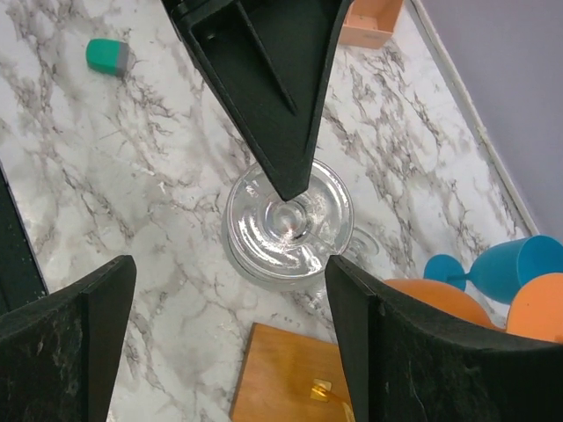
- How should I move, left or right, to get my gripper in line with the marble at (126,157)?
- Left
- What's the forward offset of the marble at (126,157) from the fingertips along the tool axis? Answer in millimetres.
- 308 millimetres
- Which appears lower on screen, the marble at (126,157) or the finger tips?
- The finger tips
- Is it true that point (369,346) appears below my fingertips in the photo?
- Yes
